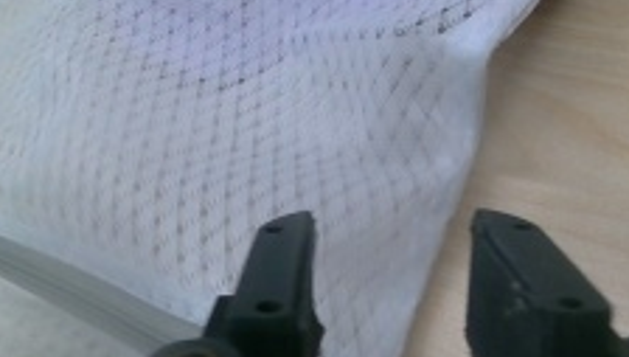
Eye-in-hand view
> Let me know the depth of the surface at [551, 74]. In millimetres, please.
It's roughly 183 mm from the lens.
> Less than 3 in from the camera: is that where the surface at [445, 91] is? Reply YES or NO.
NO
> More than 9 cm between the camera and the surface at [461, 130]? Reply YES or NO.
YES
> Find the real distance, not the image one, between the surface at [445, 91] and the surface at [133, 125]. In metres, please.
Around 0.113 m.
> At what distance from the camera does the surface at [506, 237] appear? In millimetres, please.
About 86 mm.
